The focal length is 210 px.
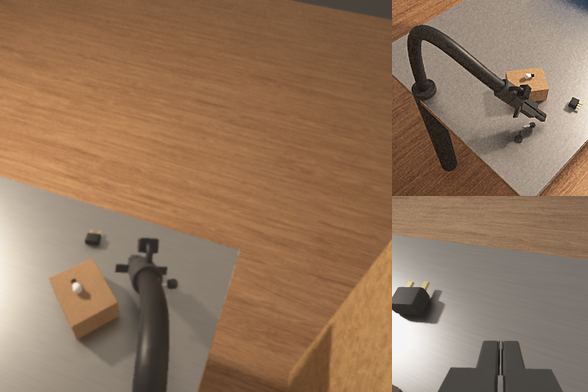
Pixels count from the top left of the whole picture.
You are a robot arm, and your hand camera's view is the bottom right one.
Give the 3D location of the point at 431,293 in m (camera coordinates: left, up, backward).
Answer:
(0.070, 0.000, -0.251)

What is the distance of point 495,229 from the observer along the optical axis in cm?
151.6

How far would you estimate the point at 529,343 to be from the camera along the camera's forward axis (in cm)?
18.0

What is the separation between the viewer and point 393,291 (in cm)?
27.0

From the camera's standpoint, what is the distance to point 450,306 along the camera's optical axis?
231mm

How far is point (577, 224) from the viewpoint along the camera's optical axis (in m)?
1.34

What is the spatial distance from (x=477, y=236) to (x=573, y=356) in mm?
1436

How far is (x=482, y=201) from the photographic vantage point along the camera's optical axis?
183.3 centimetres

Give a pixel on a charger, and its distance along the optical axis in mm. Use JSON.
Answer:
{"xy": [410, 299], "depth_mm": 225}

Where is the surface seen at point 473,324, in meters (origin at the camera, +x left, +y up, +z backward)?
(0.016, -0.031, -0.208)

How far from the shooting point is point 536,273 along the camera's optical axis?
9.12 inches

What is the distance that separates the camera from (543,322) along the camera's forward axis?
19.1 centimetres
